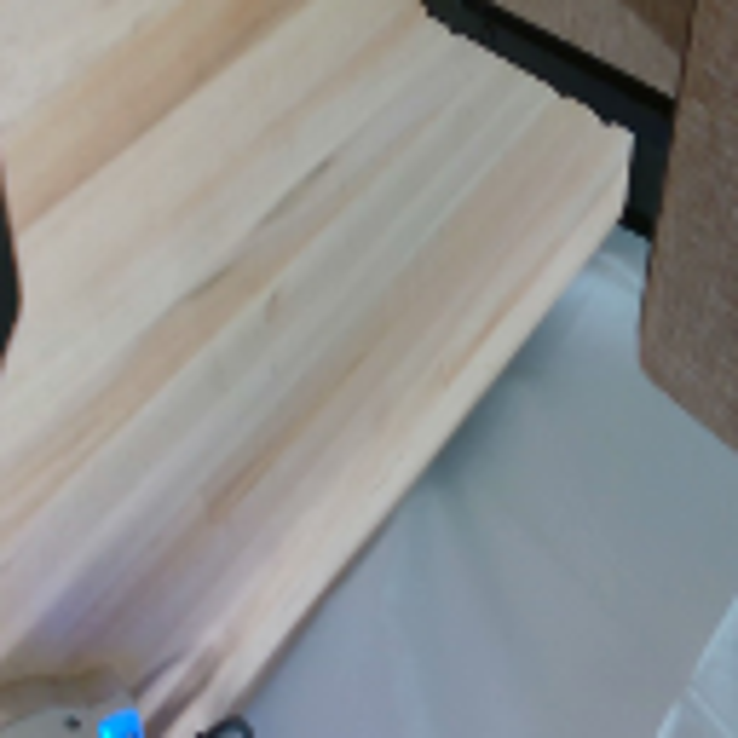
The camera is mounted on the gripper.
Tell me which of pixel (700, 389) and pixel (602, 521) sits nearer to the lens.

Pixel (700, 389)

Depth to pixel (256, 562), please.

53.6 centimetres

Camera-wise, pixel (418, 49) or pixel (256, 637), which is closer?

Pixel (418, 49)

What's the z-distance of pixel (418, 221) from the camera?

53.5 centimetres

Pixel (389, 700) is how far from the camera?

61.3 centimetres

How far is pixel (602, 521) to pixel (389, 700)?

23.1 centimetres

